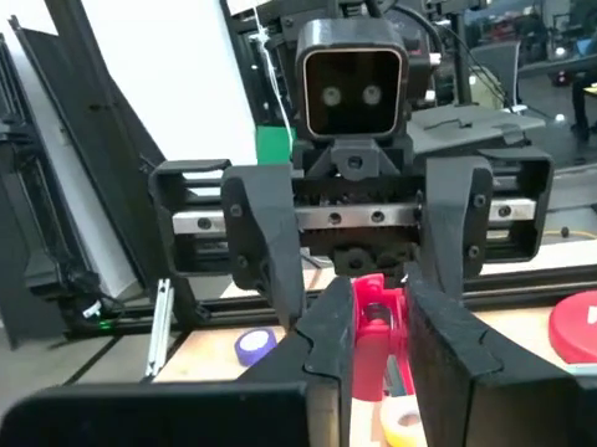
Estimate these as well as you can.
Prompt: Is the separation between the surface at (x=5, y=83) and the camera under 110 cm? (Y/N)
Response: N

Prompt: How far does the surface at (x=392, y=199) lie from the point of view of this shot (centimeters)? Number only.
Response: 19.0

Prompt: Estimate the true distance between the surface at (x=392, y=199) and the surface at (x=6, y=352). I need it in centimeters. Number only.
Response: 353.3

